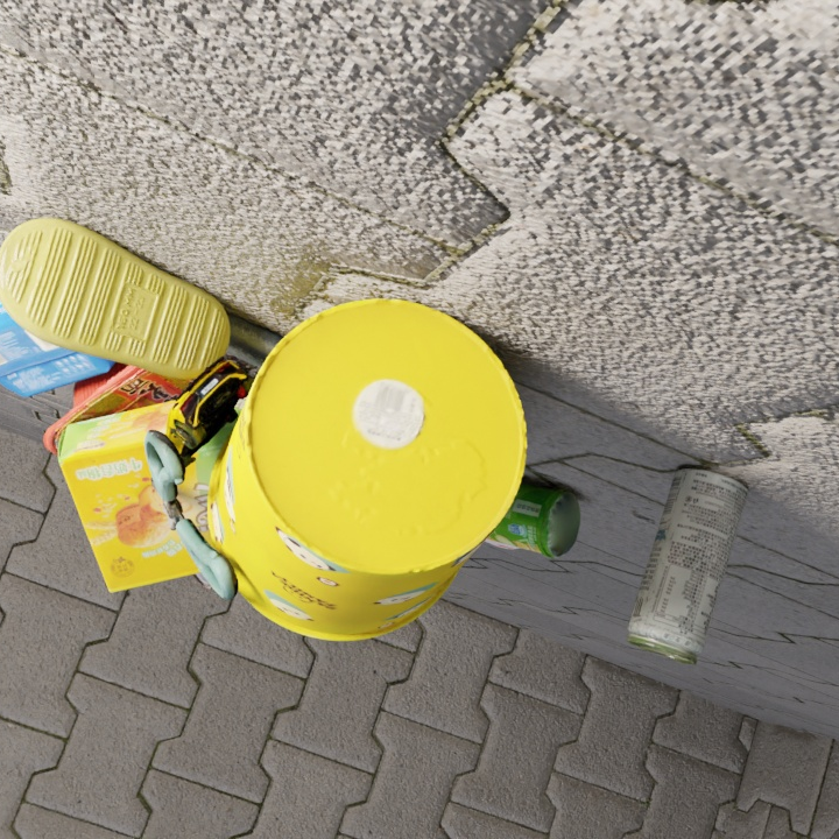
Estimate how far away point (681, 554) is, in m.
0.814
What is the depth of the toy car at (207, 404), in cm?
86.5
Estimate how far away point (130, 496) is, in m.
0.971
